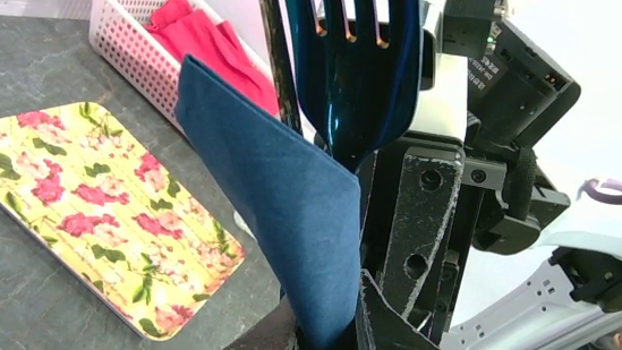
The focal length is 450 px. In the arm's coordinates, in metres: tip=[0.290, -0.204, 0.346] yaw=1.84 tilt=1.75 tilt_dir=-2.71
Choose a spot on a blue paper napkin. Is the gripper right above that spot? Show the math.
Blue paper napkin: pixel (294, 195)
Where the gripper would land: below the picture
Offset right in the picture ≈ -0.042 m
Offset up in the picture ≈ -0.037 m, ignoring height (the point only appears above the landing spot because of the viewpoint)
Picture right, in the arm's axes = (cos(yaw), sin(yaw)) = (cos(1.84), sin(1.84)) = (-0.266, 0.964)
Picture up, in the arm's axes = (-sin(yaw), cos(yaw)) = (-0.964, -0.266)
Move = offset right * picture right + offset up * picture up = -0.042 * (-0.266, 0.964) + (-0.037) * (-0.964, -0.266) = (0.047, -0.031) m
New position = tip + move = (0.290, -0.204) + (0.047, -0.031) = (0.337, -0.235) m
Length of the move = sqrt(0.047^2 + (-0.031)^2) = 0.056 m
Lined up (within 0.02 m)? 0.056 >= 0.02, so no
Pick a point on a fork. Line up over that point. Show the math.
Fork: pixel (357, 78)
Where the gripper would land: below the picture
Offset right in the picture ≈ -0.039 m
Offset up in the picture ≈ 0.002 m
Picture right, in the arm's axes = (cos(yaw), sin(yaw)) = (cos(1.84), sin(1.84)) = (-0.266, 0.964)
Picture up, in the arm's axes = (-sin(yaw), cos(yaw)) = (-0.964, -0.266)
Move = offset right * picture right + offset up * picture up = -0.039 * (-0.266, 0.964) + 0.002 * (-0.964, -0.266) = (0.008, -0.038) m
New position = tip + move = (0.290, -0.204) + (0.008, -0.038) = (0.298, -0.242) m
Length of the move = sqrt(0.008^2 + (-0.038)^2) = 0.039 m
Lined up before the move (within 0.02 m)? 0.039 >= 0.02, so no
